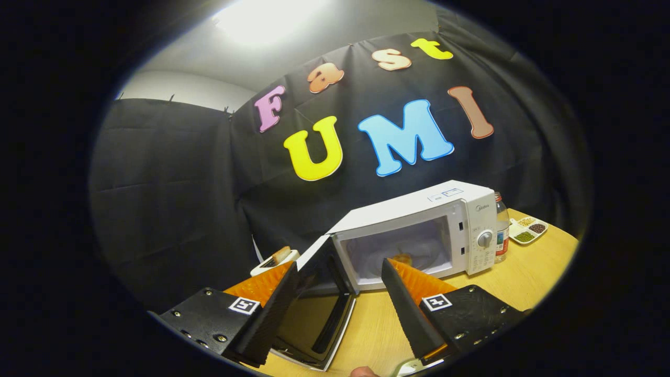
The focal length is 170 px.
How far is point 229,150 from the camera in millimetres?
937

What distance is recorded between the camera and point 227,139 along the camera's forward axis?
3.089 ft

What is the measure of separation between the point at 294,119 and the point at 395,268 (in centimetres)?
94.6

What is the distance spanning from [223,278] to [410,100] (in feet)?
4.372

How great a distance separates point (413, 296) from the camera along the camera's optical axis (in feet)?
0.264

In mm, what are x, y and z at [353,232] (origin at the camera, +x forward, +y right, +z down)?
(349, 28, 90)

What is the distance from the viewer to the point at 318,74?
75.4 centimetres

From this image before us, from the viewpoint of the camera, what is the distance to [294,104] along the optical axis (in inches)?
32.80

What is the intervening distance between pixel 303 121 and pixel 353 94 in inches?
11.94

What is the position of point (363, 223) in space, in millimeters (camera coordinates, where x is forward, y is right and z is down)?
(365, 50, 70)

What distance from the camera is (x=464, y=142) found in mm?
537

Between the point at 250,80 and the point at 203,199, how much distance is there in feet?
6.889

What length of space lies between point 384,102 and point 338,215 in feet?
2.093

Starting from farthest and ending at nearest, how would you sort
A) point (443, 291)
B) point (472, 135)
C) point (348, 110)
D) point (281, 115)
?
point (281, 115) → point (348, 110) → point (472, 135) → point (443, 291)

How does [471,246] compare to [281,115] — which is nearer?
[471,246]

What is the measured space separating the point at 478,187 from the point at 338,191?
58.4 centimetres

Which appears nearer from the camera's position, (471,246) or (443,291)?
(443,291)

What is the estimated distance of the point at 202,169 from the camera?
727 millimetres

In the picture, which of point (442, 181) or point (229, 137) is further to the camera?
point (229, 137)

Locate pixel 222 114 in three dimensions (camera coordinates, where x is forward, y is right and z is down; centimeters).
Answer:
(91.8, -87.8, -68.8)

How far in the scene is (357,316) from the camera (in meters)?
0.311

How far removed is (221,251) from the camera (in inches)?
27.50

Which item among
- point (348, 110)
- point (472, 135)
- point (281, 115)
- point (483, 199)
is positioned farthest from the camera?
point (281, 115)
